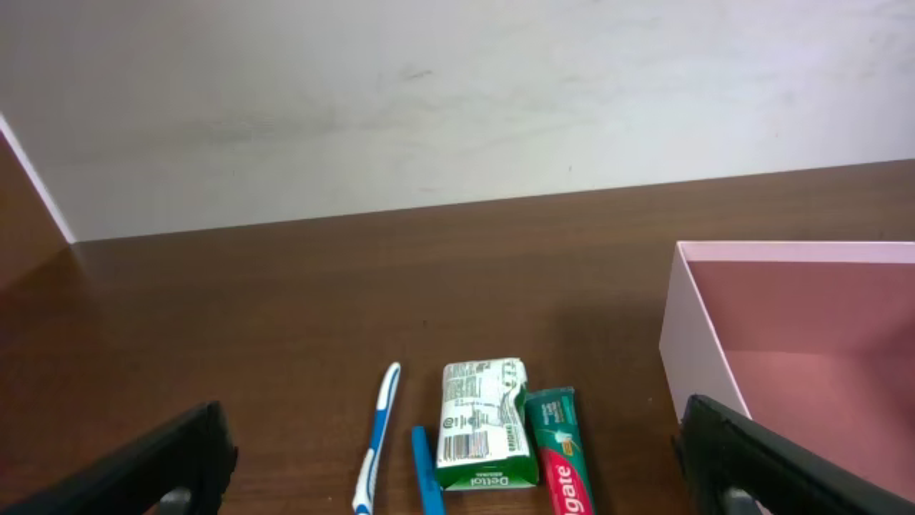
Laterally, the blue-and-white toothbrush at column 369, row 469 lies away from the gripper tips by 52mm left.
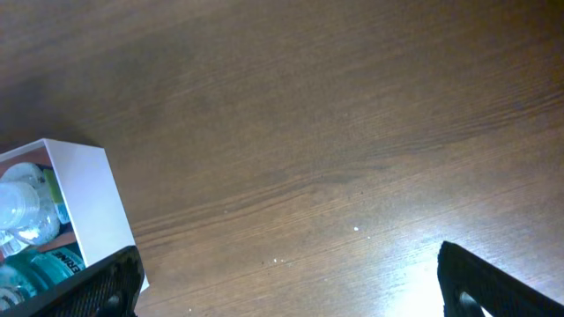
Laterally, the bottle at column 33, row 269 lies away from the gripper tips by 225mm left.
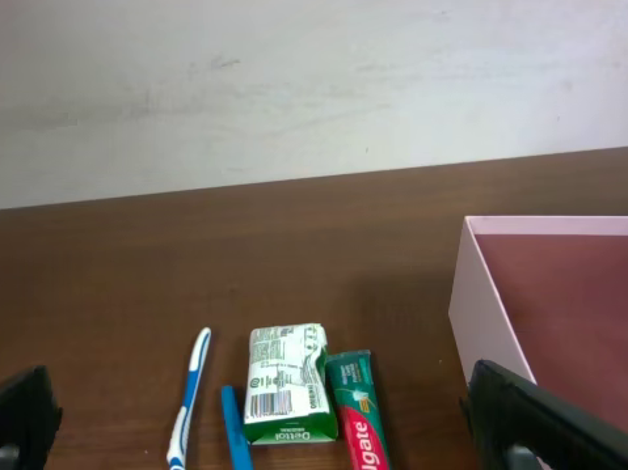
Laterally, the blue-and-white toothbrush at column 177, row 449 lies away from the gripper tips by 52mm left.
